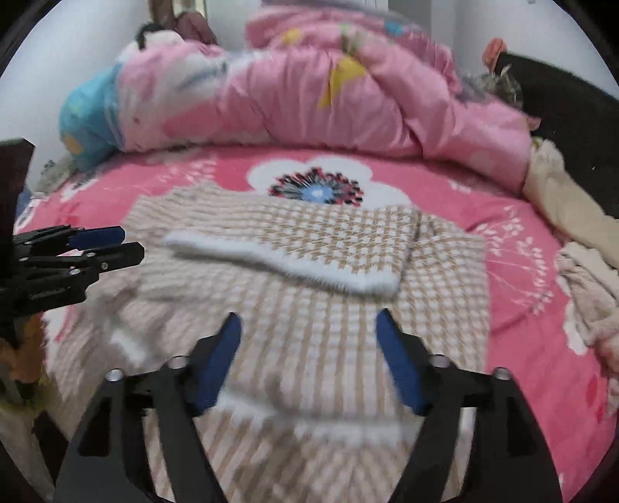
(1) How far from the camera would you say point (389, 325) is? Report lengths in centimetres. No need to be exact. Spell it out.
Solution: Ten centimetres
(2) How far from the camera would you say point (306, 137) is? Report lengths in centimetres. No need to be exact. Spell it out.
Solution: Forty centimetres
(3) How far from the camera would you say point (452, 377) is? Report lengths in centimetres. No need to be exact. Spell it out.
Solution: Six centimetres
(4) How far from the camera would you say point (346, 245) is? Report lengths in centimetres. No need to be exact. Spell it out.
Solution: Twenty-one centimetres
(5) How far from the camera would you say point (508, 284) is? Report lengths in centimetres. No need to be exact. Spell it out.
Solution: Twenty centimetres
(6) How far from the camera would you say point (134, 212) is? Report lengths in centimetres. No need to be exact. Spell it out.
Solution: Twenty-five centimetres
